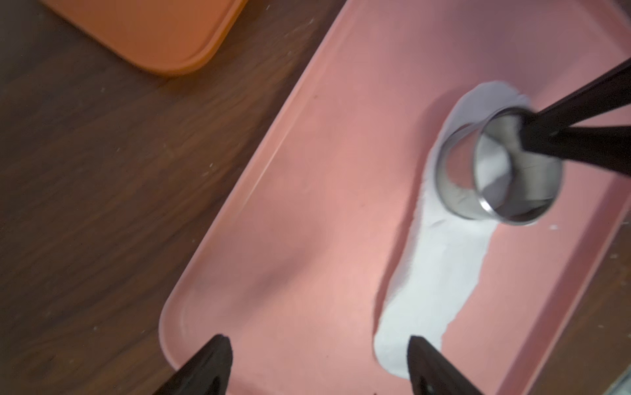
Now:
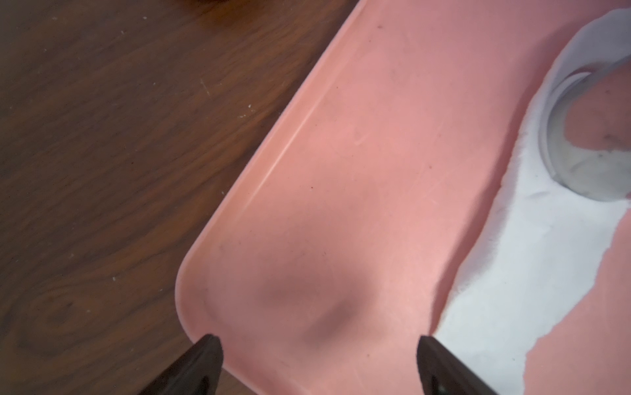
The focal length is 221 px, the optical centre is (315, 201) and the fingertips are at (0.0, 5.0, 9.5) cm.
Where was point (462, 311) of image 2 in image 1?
[393, 315]
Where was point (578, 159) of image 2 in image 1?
[462, 195]
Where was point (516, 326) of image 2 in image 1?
[431, 318]
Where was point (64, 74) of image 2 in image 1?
[21, 145]
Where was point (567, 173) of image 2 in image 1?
[456, 204]
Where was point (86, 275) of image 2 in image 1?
[66, 329]
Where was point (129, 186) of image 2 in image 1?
[102, 243]
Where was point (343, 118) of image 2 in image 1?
[291, 172]
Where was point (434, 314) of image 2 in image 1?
[375, 318]
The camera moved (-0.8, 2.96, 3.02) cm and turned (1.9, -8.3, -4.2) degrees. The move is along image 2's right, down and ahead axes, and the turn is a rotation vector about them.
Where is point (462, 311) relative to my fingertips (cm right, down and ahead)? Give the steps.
In image 1: (393, 315)
Lens distortion: small
Corrected for the turn = (393, 315) rotated by (-1.9, 8.3, 4.2) degrees = (423, 339)
Parallax in x = 423 - 462 = -39 px
Pixels from centre = 423 - 315 = 108 px
Depth = (focal length × move right - pixels from centre × move ahead) / parallax = (221 × (-0.8) - 108 × 3.02) / (-39) = (-176.8 - 326.16) / (-39) = -502.96 / (-39) = 12.9 cm
Right of the camera ≈ 8.6 cm
Down from the camera ≈ 6.0 cm
From the fingertips = (right, down, depth) - fingertips = (8.6, 6.0, 12.9) - (0.0, 5.0, 9.5) = (8.6, 1.0, 3.4) cm
Between the fingers? no
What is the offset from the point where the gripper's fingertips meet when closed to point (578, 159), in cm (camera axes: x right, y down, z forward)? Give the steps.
In image 1: (462, 195)
Lens distortion: small
Corrected for the turn = (462, 195) rotated by (-1.9, 8.3, 4.2) degrees = (513, 215)
Parallax in x = 513 - 578 = -65 px
Pixels from centre = 513 - 315 = 198 px
Depth = (focal length × move right - pixels from centre × move ahead) / parallax = (221 × (-0.8) - 198 × 3.02) / (-65) = (-176.8 - 597.96) / (-65) = -774.76 / (-65) = 11.9 cm
Right of the camera = (x - centre x) × depth / focal length = (578 - 315) × 11.9 / 221 = 14.2 cm
Down from the camera = (y - centre y) × depth / focal length = (159 - 201) × 11.9 / 221 = -2.3 cm
From the fingertips = (right, down, depth) - fingertips = (14.2, -2.3, 11.9) - (0.0, 5.0, 9.5) = (14.2, -7.3, 2.4) cm
Between the fingers? no
